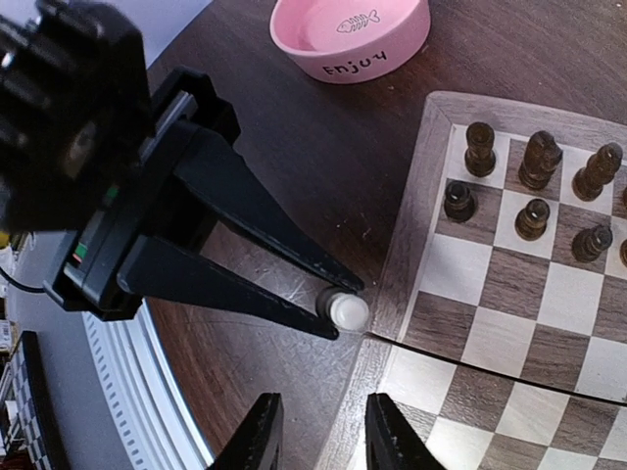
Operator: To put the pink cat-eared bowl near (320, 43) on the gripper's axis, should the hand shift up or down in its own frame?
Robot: Up.
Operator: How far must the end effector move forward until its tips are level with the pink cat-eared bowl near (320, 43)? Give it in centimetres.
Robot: Roughly 22 cm.
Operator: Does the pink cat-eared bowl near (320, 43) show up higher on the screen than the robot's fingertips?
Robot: Yes.
